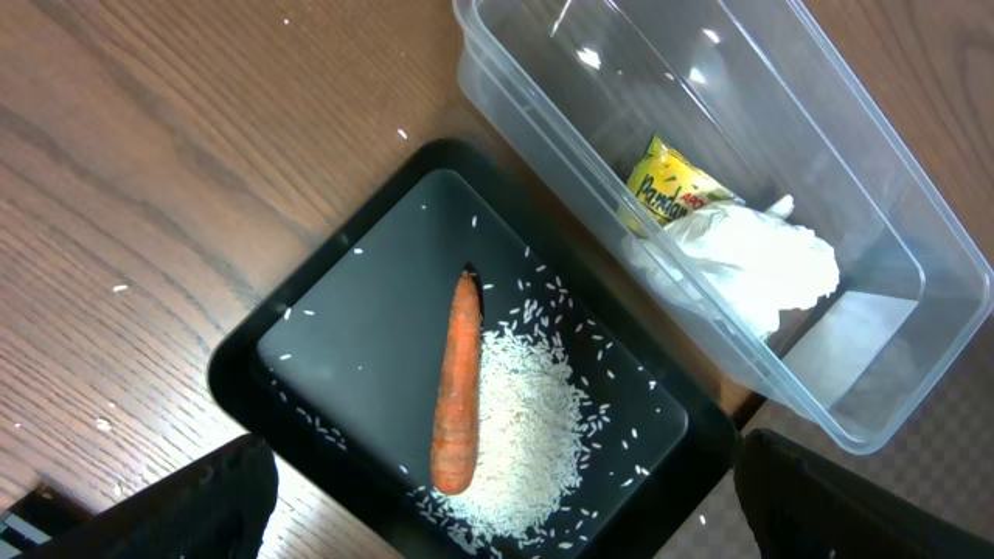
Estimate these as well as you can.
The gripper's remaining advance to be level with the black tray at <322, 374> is 17.0 centimeters.
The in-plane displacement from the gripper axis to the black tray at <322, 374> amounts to 10.4 centimeters to the left and 10.8 centimeters down.
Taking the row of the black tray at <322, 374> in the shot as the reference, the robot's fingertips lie below it.
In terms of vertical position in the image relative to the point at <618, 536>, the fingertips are further up.
